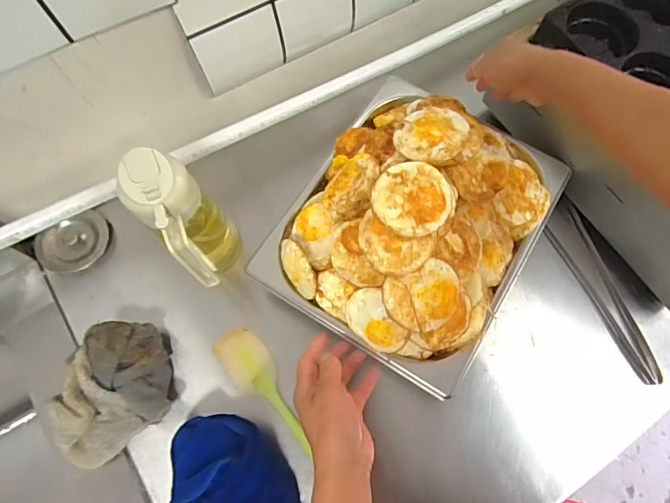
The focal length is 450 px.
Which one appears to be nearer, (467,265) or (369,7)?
(467,265)

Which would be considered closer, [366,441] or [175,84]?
[366,441]

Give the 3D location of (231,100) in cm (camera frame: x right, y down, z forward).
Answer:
(-12.6, -18.7, 57.2)

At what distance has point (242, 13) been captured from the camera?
477 millimetres

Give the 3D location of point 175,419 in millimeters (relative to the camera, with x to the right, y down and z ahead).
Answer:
(-176, 188, 521)

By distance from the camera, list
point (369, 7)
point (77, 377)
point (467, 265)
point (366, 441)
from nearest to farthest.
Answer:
point (366, 441)
point (467, 265)
point (77, 377)
point (369, 7)

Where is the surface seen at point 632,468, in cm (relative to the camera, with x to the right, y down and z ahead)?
(77.3, 56.4, 108.0)

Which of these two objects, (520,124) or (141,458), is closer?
(141,458)

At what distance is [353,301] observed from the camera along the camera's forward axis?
1.475 feet

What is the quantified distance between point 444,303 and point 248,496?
0.832 feet

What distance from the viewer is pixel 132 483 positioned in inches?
19.15

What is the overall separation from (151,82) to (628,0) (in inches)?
22.46

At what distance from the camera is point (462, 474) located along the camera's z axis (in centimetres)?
47.5

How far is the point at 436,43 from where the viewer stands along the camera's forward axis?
0.614 meters

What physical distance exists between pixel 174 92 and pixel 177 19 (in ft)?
0.283

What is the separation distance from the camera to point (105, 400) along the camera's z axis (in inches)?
19.25

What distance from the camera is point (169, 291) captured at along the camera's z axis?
1.915ft

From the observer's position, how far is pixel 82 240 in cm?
57.7

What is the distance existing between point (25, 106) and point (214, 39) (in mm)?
188

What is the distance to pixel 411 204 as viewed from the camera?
15.31 inches

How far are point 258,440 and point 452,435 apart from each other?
211mm

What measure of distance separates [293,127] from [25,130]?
0.343m

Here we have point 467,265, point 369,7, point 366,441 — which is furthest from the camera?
point 369,7
